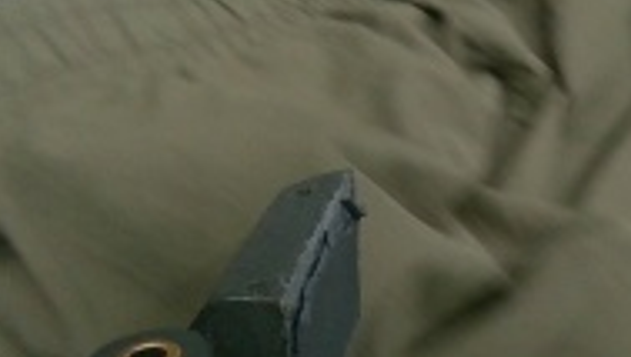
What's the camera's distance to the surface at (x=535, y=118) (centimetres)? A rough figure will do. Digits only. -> 25
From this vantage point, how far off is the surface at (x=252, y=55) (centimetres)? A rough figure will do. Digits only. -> 27
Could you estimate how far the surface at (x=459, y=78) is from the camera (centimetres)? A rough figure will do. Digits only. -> 27
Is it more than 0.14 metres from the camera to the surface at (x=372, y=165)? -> yes
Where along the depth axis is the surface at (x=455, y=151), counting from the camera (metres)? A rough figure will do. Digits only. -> 0.24
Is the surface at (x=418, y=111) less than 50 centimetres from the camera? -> yes
